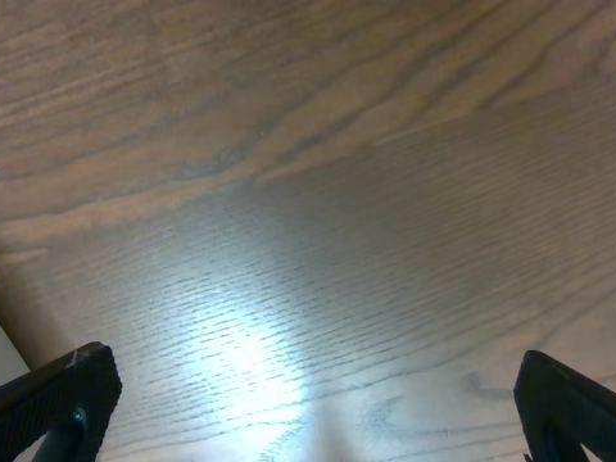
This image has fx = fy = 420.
From the camera's point of view, is the point at 312,309 more than 0.4 m away? Reply YES or NO. NO
Give the depth of the point at 453,281 relative to the camera. Tell me briefly. Close to 0.284 m.
The point at 343,21 or the point at 239,368: which one is nearer the camera? Answer in a sentence. Pretty sure it's the point at 343,21.
Measure the straight-line distance from the point at 194,203 to the point at 312,309. Tell me briefly. Straight line: 0.105 m.
What is the direct line distance between the point at 239,368 and the point at 45,258? Answer in a sentence. That's roughly 0.145 m.
Quick one: depth of the point at 290,25? Answer in a sentence. The camera is 0.235 m from the point at 290,25.
Depth of the point at 194,203 from the viewer? Tell me briefly. Somewhere near 0.259 m.
